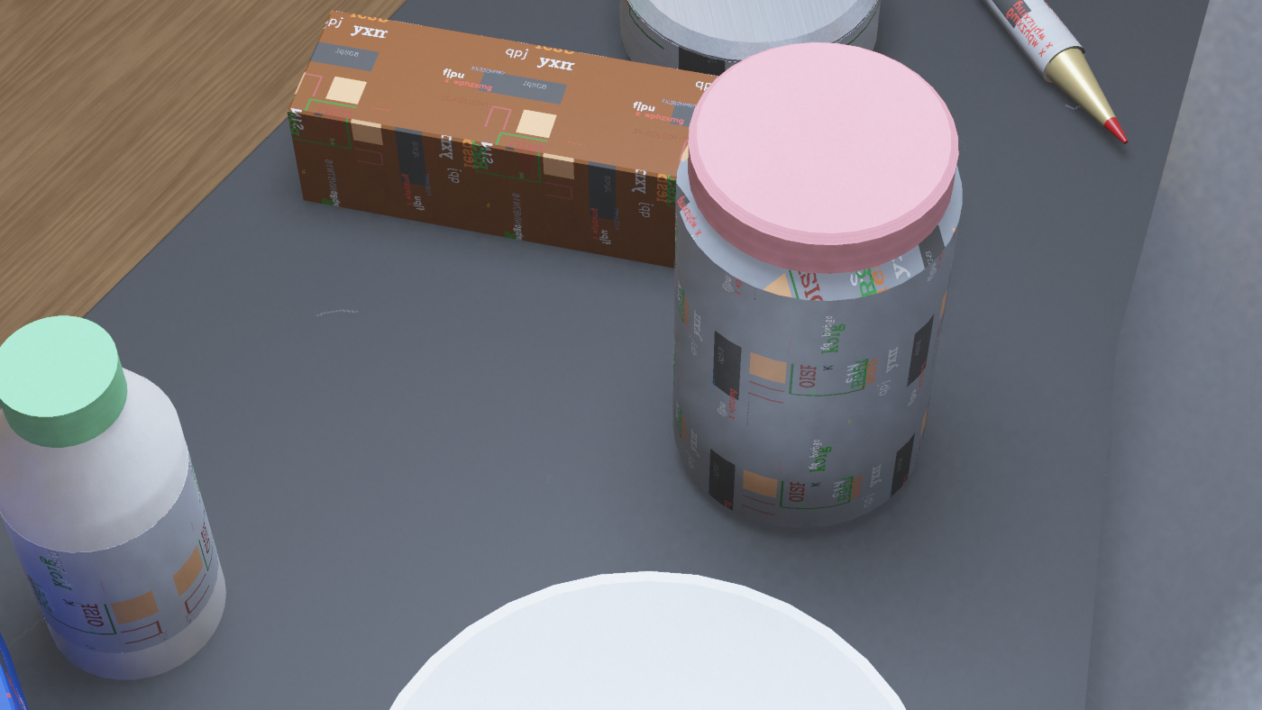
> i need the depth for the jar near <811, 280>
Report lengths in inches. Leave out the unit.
22.4
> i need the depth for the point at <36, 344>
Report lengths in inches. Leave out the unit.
22.2
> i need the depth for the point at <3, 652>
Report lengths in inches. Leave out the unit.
23.8
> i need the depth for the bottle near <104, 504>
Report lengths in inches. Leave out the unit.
22.5
